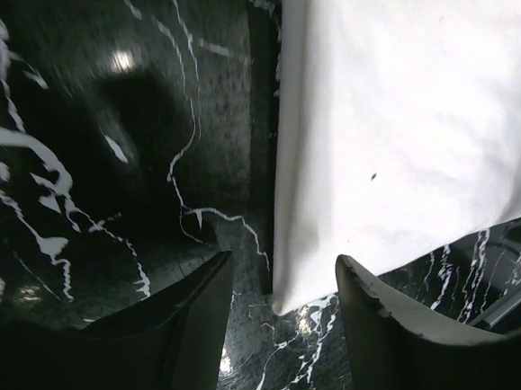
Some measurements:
Projected onto the approach axis, the distance from the fingertips to the cloth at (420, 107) comes to 7.3 cm.
Measured sideways from the fingers, the position of the cloth is 6.7 cm right.
